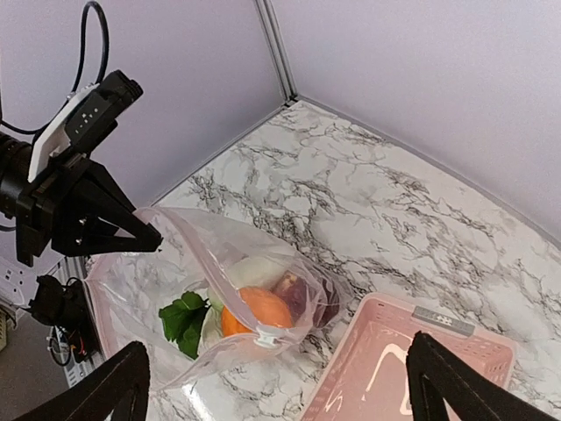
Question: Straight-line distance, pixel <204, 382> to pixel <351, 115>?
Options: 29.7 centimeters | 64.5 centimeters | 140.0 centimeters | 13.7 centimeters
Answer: 64.5 centimeters

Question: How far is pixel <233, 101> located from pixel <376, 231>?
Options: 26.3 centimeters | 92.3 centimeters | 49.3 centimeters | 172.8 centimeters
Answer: 49.3 centimeters

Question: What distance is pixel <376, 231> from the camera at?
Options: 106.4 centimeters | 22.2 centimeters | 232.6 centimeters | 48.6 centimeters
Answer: 48.6 centimeters

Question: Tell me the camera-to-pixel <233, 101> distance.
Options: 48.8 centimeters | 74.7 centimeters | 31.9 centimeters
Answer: 74.7 centimeters

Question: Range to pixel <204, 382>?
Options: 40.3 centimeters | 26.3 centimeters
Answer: 40.3 centimeters

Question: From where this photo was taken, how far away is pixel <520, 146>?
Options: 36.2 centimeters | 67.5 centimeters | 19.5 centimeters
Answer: 36.2 centimeters

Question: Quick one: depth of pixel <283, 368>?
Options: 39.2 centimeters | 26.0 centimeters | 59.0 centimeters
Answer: 39.2 centimeters

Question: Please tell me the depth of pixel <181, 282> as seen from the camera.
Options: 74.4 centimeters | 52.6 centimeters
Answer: 52.6 centimeters

